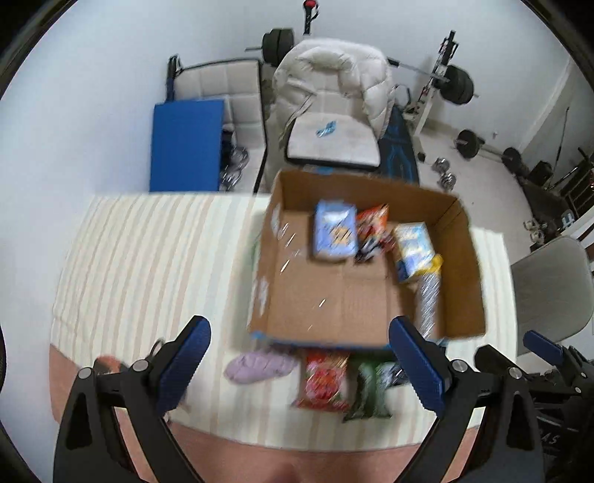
what depth is the silvery patterned pack seen at (x=429, y=297) at

About 0.310 m

Would a 0.1 m slot accommodate the light blue pack seen at (x=334, y=234) widthwise? Write 1 for yes and 0 for no.

1

How far away does the blue mat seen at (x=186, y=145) sit from the point where this was shot?

About 0.724 m

So how far away from us is the orange-red packet seen at (x=373, y=223) in this picture?

About 0.374 m

Seen from the camera, which is farther off, the blue-yellow pack seen at (x=414, y=249) or the green packet seen at (x=368, y=390)?

The blue-yellow pack

Which is further into the scene, the white padded chair or the open cardboard box?

The white padded chair

